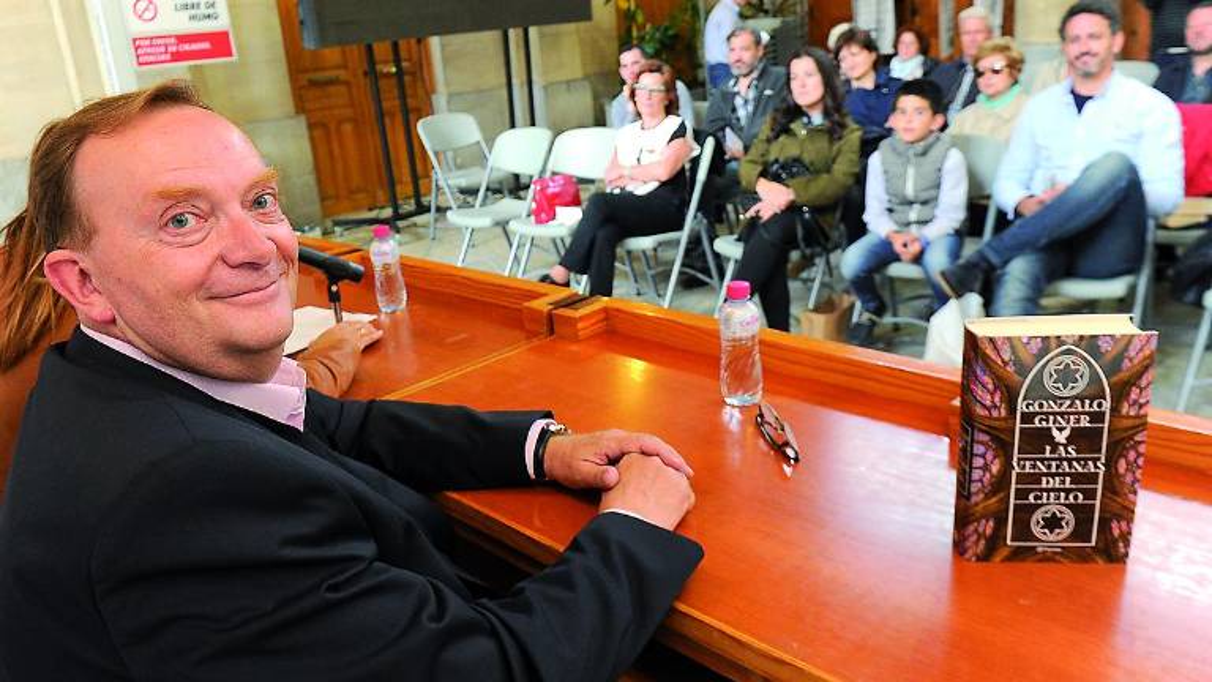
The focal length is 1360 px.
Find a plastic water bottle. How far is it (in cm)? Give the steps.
Pixel: (740, 348)
Endpoints: (737, 281), (742, 406)
Apparent span = √((742 − 737)² + (406 − 281)²) = 125 px
True span ≈ 20.8 cm
Depth = focal length × true span ÷ apparent span = 1360 × 20.8 ÷ 125 = 226.3 cm
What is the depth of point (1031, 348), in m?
1.688
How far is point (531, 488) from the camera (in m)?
2.045
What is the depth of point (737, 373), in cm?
226.9
